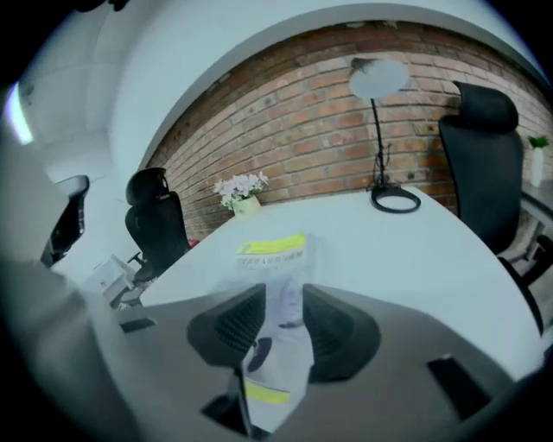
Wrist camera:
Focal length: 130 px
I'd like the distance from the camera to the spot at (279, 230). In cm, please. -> I'd say 39cm.
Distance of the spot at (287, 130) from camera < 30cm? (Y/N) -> N
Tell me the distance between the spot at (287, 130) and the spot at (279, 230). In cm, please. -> 40cm
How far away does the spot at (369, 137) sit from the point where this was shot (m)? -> It's 0.37m away.
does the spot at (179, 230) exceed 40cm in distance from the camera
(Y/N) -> Y
